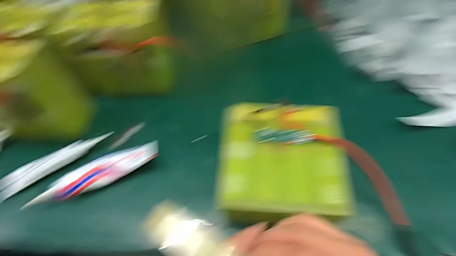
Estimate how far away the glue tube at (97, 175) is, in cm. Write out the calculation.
Edge pixels: (20, 208), (158, 147)
True span ≈ 23.1 cm
Apparent span = √((158 - 20)² + (208 - 147)²) = 151 px
Focal length ≈ 230 px
Depth = focal length · true span / apparent span = 230 · 23.1 / 151 = 35.2 cm
